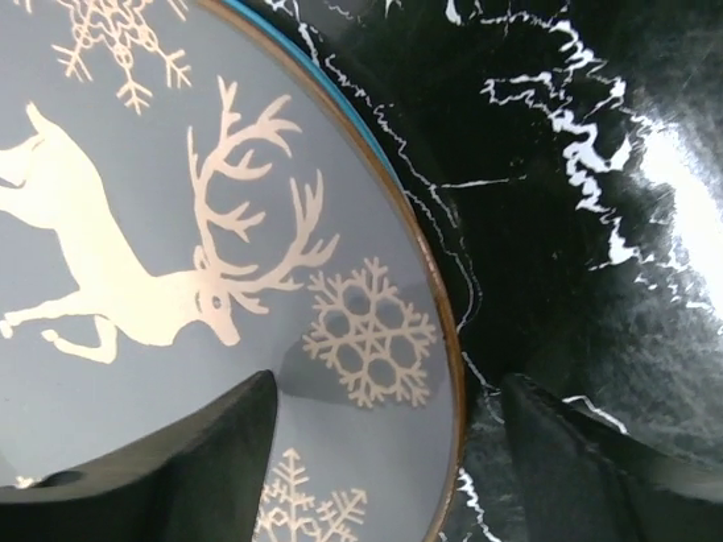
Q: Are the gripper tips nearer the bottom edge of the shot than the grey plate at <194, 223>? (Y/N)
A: Y
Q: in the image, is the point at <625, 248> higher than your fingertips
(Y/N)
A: Y
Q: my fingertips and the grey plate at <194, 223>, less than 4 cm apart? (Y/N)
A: N
